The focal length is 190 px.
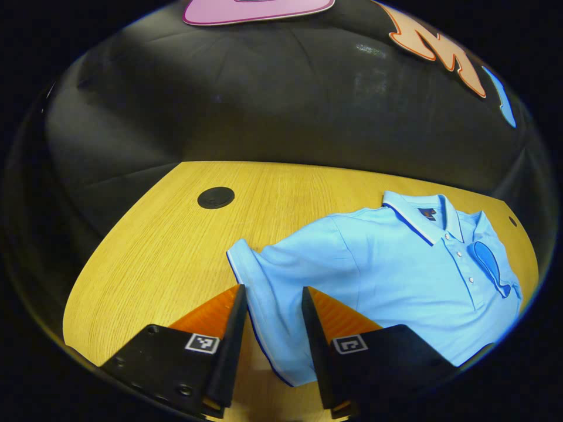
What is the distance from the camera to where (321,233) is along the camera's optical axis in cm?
19.9

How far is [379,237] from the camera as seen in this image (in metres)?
0.19

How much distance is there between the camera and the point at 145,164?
317 mm

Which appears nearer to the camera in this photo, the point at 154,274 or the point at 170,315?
the point at 170,315

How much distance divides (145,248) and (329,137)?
33.4cm

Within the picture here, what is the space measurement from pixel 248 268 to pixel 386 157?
1.099 feet

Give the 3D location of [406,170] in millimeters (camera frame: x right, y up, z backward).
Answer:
(269, 101, -332)

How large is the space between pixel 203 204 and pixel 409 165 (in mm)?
401

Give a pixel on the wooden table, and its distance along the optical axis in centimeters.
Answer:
(159, 246), 18.0 centimeters

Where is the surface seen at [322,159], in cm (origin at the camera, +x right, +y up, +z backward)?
(7.6, 10.8, -33.2)

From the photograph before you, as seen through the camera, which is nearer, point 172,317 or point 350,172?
point 172,317

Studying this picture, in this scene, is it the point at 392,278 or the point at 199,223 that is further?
the point at 199,223

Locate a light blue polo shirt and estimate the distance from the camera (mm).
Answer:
(387, 275), 156 mm

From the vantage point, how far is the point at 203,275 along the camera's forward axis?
16.0 centimetres

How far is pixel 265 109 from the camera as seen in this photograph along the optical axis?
261 millimetres

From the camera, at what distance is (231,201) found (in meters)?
0.25

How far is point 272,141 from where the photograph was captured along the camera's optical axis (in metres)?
0.31

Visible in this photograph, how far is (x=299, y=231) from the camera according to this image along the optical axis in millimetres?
203
